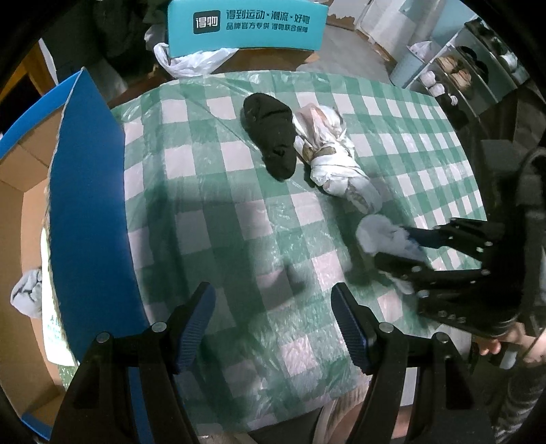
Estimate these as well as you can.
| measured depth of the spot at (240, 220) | 19 cm |
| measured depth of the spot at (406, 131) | 28 cm |
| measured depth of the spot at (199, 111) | 20 cm |
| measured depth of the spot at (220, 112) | 20 cm |
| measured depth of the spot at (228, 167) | 20 cm |
